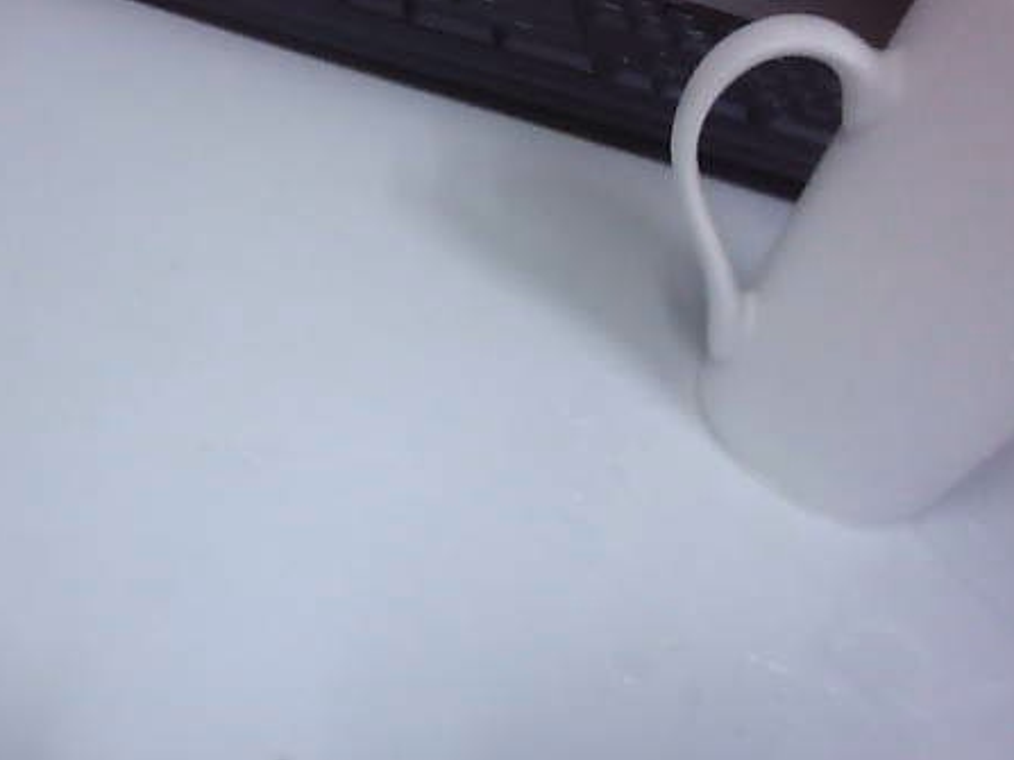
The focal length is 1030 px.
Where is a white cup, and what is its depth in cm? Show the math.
Pixel: (903, 336)
Endpoints: (874, 51), (874, 520)
Span in pixels = 520 - 51 = 469 px
Real span ~ 11.6 cm
Depth = focal length * real span / span in pixels = 1030 * 11.6 / 469 = 25.5 cm
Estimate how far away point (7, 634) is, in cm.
17.6
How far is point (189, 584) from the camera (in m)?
0.19
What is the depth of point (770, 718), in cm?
21.4
